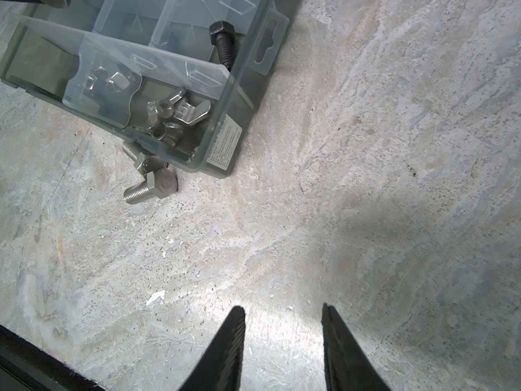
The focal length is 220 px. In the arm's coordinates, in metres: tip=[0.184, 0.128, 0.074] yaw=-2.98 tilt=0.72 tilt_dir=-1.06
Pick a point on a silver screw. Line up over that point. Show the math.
Silver screw: pixel (160, 183)
Spot straight below the gripper: (305, 286)
Offset right in the picture ≈ -0.120 m
Offset up in the picture ≈ 0.076 m
Picture right, in the arm's axes = (cos(yaw), sin(yaw)) = (cos(-2.98), sin(-2.98)) = (-0.987, -0.161)
Picture up, in the arm's axes = (-sin(yaw), cos(yaw)) = (0.161, -0.987)
Move = offset right × picture right + offset up × picture up = -0.120 × (-0.987, -0.161) + 0.076 × (0.161, -0.987) = (0.131, -0.056) m
Goal = tip + move = (0.184, 0.128) + (0.131, -0.056) = (0.315, 0.072) m
Distance to move = √(0.131² + (-0.056)²) = 0.142 m
Lined up already (within 0.02 m)? 0.142 ≥ 0.02, so no
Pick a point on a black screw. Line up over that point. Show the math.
Black screw: pixel (221, 29)
Spot straight below the gripper: (305, 286)
Offset right in the picture ≈ -0.063 m
Offset up in the picture ≈ 0.200 m
Picture right, in the arm's axes = (cos(yaw), sin(yaw)) = (cos(-2.98), sin(-2.98)) = (-0.987, -0.161)
Picture up, in the arm's axes = (-sin(yaw), cos(yaw)) = (0.161, -0.987)
Move = offset right × picture right + offset up × picture up = -0.063 × (-0.987, -0.161) + 0.200 × (0.161, -0.987) = (0.094, -0.187) m
Goal = tip + move = (0.184, 0.128) + (0.094, -0.187) = (0.278, -0.059) m
Distance to move = √(0.094² + (-0.187)²) = 0.209 m
Lined up already (within 0.02 m)? 0.209 ≥ 0.02, so no
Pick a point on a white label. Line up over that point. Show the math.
White label: pixel (225, 143)
Spot straight below the gripper: (305, 286)
Offset right in the picture ≈ -0.052 m
Offset up in the picture ≈ 0.099 m
Picture right, in the arm's axes = (cos(yaw), sin(yaw)) = (cos(-2.98), sin(-2.98)) = (-0.987, -0.161)
Picture up, in the arm's axes = (-sin(yaw), cos(yaw)) = (0.161, -0.987)
Move = offset right × picture right + offset up × picture up = -0.052 × (-0.987, -0.161) + 0.099 × (0.161, -0.987) = (0.067, -0.089) m
Goal = tip + move = (0.184, 0.128) + (0.067, -0.089) = (0.251, 0.039) m
Distance to move = √(0.067² + (-0.089)²) = 0.111 m
Lined up already (within 0.02 m)? 0.111 ≥ 0.02, so no
